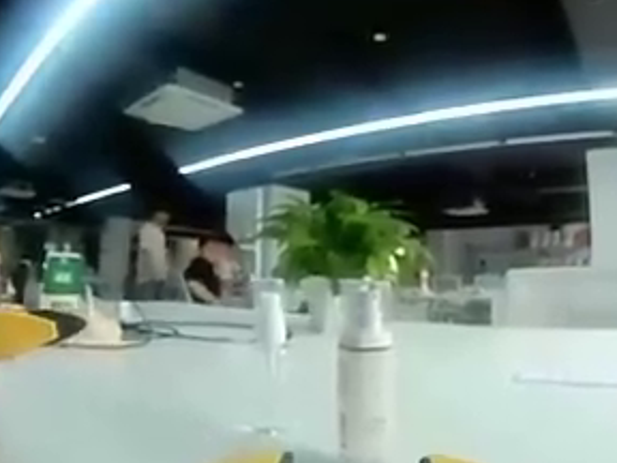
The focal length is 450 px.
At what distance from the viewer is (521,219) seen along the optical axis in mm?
5104

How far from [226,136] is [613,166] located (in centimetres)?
453.8

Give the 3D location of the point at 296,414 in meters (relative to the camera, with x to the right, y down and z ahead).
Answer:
(-0.014, 0.168, 0.396)

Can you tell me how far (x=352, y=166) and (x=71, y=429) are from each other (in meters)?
5.49

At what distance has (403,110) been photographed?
4164 millimetres

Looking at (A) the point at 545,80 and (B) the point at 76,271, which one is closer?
(B) the point at 76,271

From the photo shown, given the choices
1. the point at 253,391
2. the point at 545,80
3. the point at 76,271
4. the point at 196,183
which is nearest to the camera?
the point at 253,391

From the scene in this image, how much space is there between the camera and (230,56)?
3.52 metres

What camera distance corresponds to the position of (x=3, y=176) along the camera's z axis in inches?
211.23

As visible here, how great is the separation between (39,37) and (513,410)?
13.023ft

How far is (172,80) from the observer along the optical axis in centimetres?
377.7

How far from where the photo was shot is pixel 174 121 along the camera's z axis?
14.690 ft

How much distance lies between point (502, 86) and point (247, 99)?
7.614 ft

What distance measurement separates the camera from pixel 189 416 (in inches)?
14.68

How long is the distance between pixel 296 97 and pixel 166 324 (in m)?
3.36

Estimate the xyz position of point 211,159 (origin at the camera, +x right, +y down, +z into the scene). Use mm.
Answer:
(-1186, -860, 5380)

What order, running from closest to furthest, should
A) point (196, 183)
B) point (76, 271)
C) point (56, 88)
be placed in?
point (76, 271), point (56, 88), point (196, 183)

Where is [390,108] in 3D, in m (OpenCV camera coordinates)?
(0.755, -1.163, 4.129)

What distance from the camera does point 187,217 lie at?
5.72 m

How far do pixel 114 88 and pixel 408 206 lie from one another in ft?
12.08

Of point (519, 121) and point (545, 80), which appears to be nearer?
point (545, 80)

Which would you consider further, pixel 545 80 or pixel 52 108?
pixel 52 108

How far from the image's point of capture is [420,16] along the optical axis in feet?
9.41
